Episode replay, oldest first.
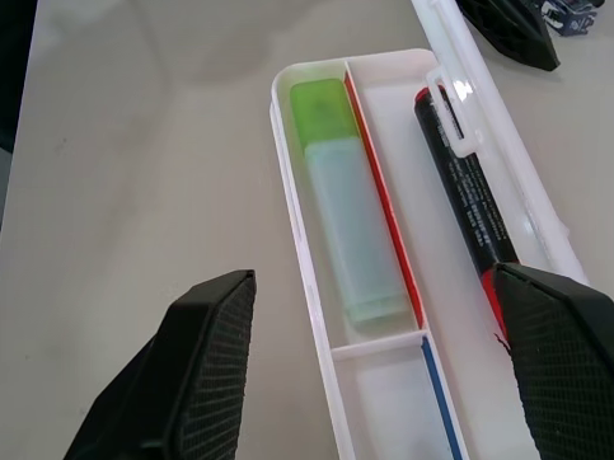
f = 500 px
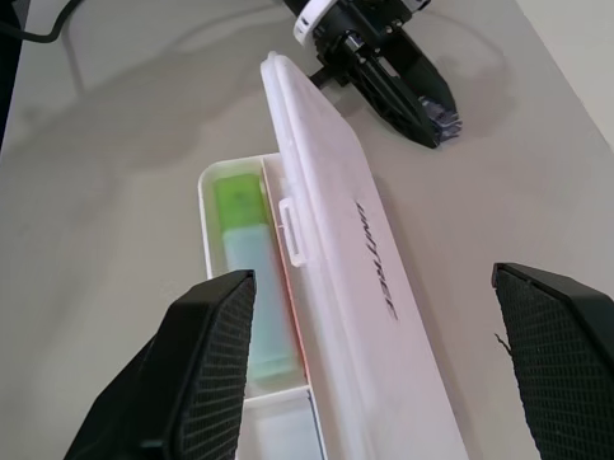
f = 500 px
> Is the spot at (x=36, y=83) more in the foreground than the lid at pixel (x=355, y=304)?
no
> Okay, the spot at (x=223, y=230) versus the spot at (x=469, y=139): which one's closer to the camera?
That's the spot at (x=223, y=230).
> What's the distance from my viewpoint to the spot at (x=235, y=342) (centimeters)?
The camera is 8.7 centimeters from the spot at (x=235, y=342).
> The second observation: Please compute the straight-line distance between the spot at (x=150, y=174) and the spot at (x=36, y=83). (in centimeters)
Looks like 12.4 centimeters.
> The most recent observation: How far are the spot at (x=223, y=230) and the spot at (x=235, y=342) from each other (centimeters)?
Around 20.1 centimeters, point to point.
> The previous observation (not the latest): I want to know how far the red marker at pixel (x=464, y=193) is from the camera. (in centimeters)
The depth is 22.1 centimeters.
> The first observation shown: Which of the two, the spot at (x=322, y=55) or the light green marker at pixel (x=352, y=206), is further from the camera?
It's the spot at (x=322, y=55).
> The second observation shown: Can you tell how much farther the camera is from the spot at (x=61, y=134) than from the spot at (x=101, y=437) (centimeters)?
The spot at (x=61, y=134) is farther by 28.1 centimeters.
